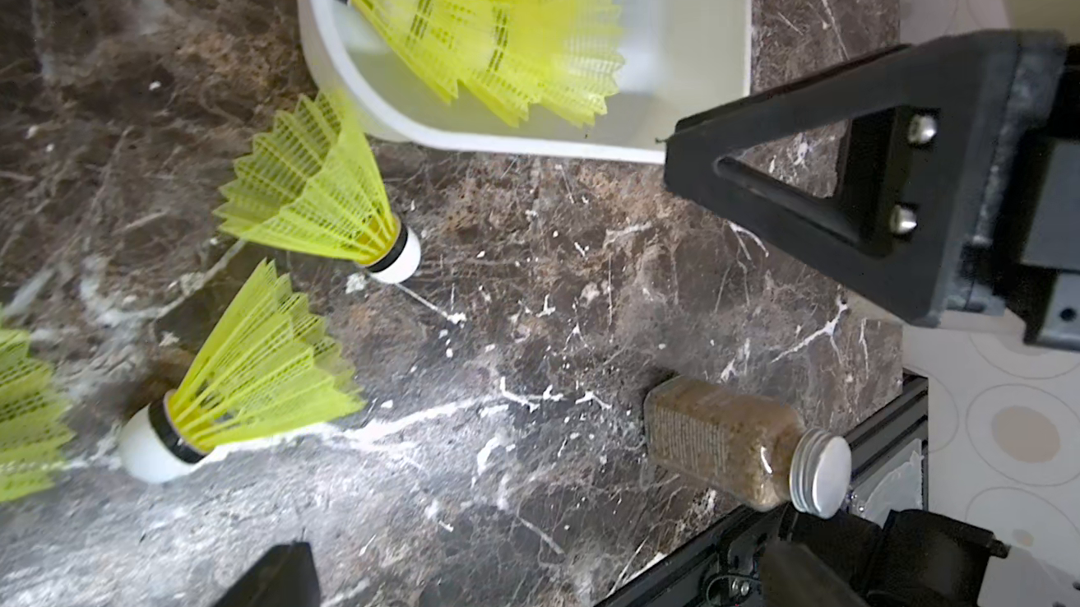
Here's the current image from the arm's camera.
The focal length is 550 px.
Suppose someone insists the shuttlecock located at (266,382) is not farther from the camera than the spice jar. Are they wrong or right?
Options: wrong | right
right
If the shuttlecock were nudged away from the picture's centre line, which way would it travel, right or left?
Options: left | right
left
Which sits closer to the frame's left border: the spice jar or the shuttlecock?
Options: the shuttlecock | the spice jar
the shuttlecock
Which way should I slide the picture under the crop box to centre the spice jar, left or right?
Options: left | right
left
